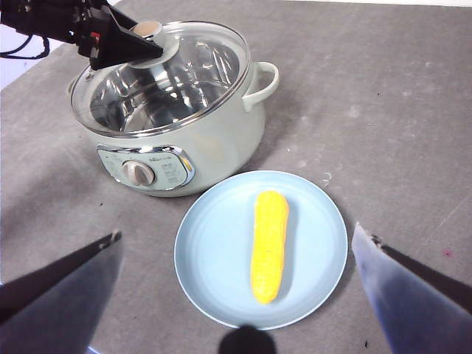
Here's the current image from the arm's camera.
[INFO] the corn @ (271, 206) offset from the jaw tips along pointing direction: 23.4 cm
[INFO] the light-blue plate @ (214, 241) offset from the jaw tips along pointing direction: 24.0 cm
[INFO] left or right from the fingertips to the corn @ (271, 206): right
[INFO] gripper lateral delta to the light-blue plate @ (214, 241): left 3.4 cm
